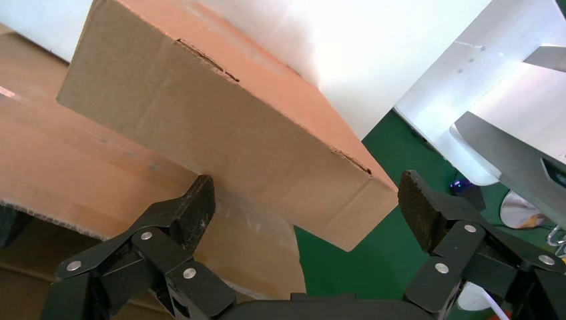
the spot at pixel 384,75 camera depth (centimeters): 38.2
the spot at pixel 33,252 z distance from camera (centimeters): 45.9
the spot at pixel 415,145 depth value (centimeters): 121.0
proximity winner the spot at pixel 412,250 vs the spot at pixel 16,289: spot at pixel 16,289
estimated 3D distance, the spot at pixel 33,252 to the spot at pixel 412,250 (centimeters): 147.1
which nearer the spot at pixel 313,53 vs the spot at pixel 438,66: spot at pixel 313,53
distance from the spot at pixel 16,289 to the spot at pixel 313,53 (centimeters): 55.5
